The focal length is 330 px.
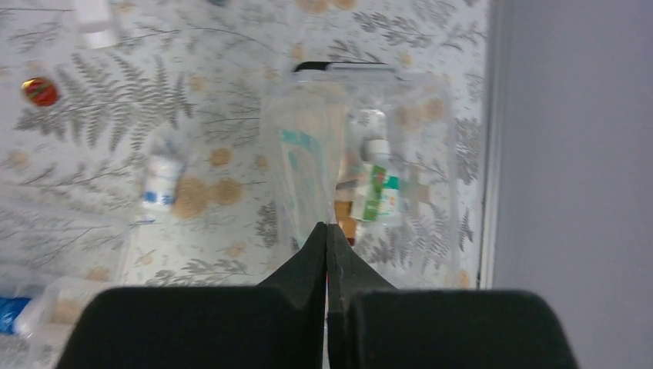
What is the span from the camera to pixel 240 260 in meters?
0.377

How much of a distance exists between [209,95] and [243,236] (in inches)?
6.24

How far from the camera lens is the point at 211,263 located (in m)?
0.369

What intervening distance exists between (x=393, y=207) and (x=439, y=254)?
0.429ft

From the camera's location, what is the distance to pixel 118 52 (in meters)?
0.330

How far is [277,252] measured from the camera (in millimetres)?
389

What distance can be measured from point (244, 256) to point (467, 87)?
0.359m

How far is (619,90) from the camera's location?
35.8cm

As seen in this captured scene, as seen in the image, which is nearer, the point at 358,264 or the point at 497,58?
the point at 358,264

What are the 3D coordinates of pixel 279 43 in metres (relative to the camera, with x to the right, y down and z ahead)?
(-0.057, -0.163, 0.372)

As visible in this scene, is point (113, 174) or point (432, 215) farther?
point (432, 215)

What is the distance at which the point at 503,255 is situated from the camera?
19.62 inches

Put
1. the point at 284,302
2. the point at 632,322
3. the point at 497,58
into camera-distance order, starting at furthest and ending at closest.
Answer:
the point at 497,58 > the point at 632,322 > the point at 284,302

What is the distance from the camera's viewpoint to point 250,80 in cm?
36.7

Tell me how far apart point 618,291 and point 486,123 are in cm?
24.6

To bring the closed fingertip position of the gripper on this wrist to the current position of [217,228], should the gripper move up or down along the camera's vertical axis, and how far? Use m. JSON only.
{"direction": "down", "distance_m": 0.026}

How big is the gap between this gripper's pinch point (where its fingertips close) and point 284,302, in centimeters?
11.1

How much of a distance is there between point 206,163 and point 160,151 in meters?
0.047

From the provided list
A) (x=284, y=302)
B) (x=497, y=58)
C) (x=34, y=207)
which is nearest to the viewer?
(x=284, y=302)

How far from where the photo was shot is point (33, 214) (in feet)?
1.047

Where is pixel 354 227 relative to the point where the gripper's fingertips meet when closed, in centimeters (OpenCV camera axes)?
(2.7, 2.3, 20.8)

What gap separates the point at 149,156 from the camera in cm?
32.2

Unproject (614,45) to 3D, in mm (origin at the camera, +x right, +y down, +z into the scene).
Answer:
(313, -157, 363)

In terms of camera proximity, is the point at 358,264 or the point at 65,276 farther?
the point at 65,276

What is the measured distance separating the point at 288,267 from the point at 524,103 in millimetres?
499

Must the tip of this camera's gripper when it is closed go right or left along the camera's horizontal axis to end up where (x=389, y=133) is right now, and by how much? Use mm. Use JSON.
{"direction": "right", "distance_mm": 75}

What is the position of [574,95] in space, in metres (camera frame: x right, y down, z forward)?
(0.301, -0.114, 0.404)
